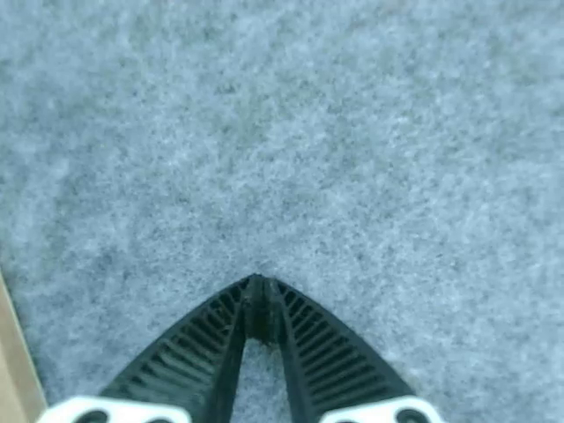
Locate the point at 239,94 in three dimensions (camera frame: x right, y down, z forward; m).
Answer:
(-0.015, -0.034, 0.115)

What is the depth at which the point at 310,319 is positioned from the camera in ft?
0.33

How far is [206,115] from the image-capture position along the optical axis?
11.6cm

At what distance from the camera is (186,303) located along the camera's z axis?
0.399ft

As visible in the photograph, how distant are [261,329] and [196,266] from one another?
0.03m

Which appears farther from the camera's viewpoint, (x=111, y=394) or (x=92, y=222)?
(x=92, y=222)

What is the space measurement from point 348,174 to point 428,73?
1.35 inches

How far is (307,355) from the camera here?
9.1cm

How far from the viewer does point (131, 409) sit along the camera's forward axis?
72mm

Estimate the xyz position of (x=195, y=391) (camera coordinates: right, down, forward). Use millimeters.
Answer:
(-19, 36, 81)

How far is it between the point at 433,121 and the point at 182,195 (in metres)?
0.07

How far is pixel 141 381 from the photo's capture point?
8.4 cm

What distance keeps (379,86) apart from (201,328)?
0.08 metres

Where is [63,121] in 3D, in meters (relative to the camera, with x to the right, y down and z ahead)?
(-0.069, -0.028, 0.121)

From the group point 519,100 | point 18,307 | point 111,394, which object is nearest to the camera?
point 111,394

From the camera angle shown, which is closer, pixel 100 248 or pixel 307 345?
pixel 307 345

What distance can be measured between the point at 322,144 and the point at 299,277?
1.55 inches

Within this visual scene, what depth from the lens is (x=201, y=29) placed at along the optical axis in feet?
0.38

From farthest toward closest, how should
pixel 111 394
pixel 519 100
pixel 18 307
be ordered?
pixel 18 307 > pixel 519 100 > pixel 111 394

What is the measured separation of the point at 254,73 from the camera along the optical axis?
11.4cm

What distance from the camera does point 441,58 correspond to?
0.351 feet

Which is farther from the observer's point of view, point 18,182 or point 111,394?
point 18,182

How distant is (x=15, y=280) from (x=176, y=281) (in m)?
0.05
